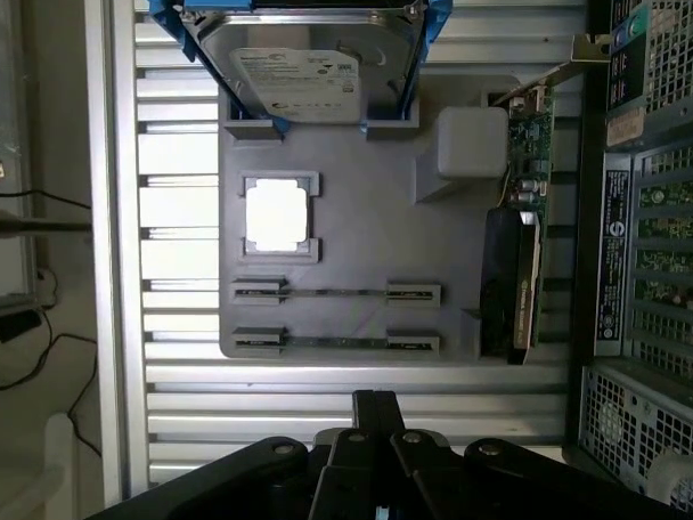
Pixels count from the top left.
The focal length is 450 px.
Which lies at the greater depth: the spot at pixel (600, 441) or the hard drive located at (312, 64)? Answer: the spot at pixel (600, 441)
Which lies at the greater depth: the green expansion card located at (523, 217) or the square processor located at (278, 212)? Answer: the square processor
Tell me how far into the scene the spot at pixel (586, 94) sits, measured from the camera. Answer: around 31.1 centimetres
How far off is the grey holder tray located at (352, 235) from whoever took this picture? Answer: around 32.7 centimetres
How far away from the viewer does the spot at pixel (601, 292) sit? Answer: around 31.4 centimetres
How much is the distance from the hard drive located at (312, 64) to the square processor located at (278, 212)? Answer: around 11.8 centimetres
